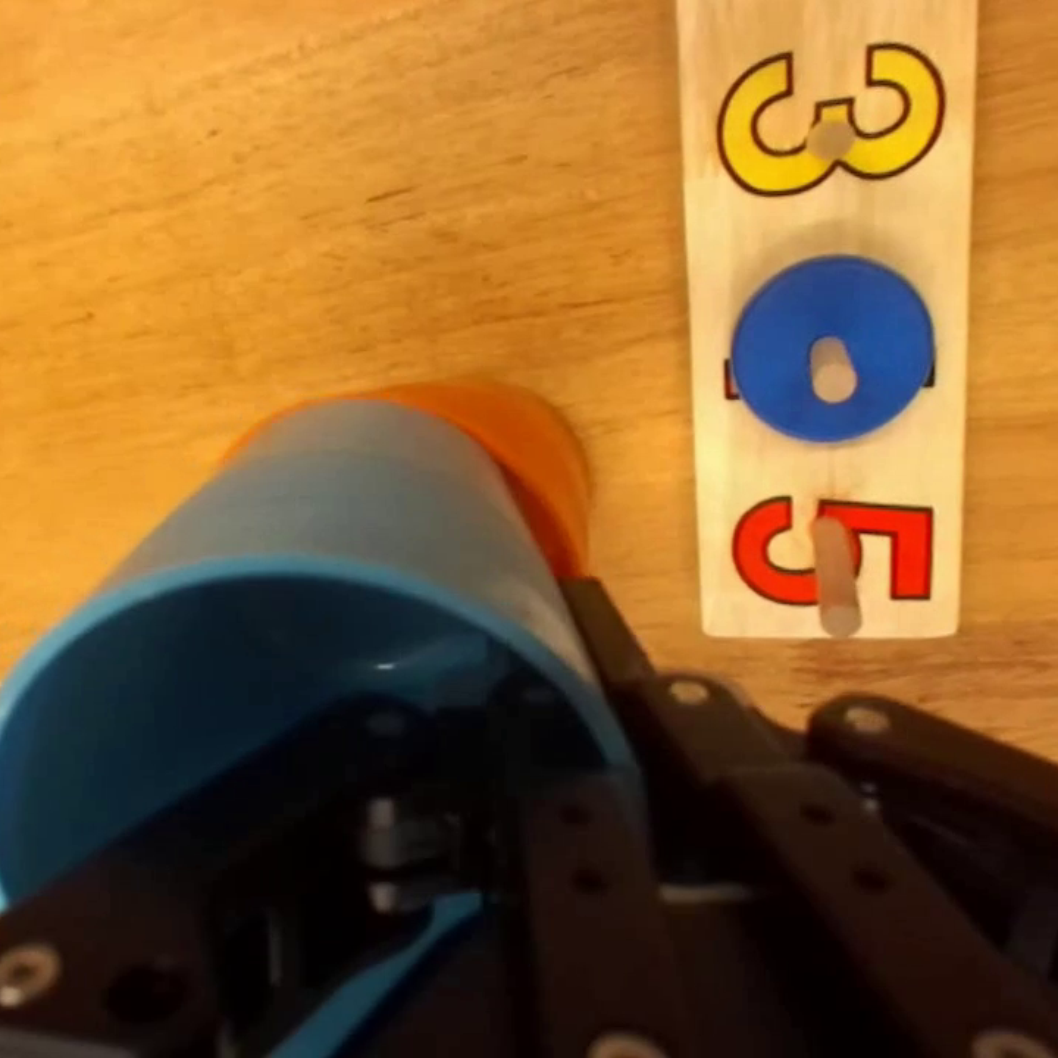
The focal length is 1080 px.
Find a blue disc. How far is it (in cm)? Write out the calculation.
Pixel: (782, 351)
Edges: (833, 256), (833, 443)
Size in pixels = 443 - 256 = 187 px
True size ≈ 3.8 cm
Distance from the camera = focal length * true size / size in pixels = 1080 * 3.8 / 187 = 21.9 cm
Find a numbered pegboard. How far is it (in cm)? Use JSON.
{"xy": [828, 224], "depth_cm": 22.2}
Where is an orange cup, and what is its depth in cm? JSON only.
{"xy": [541, 447], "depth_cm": 23.4}
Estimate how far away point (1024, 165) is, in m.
0.219
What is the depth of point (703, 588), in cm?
25.7
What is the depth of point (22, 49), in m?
0.287
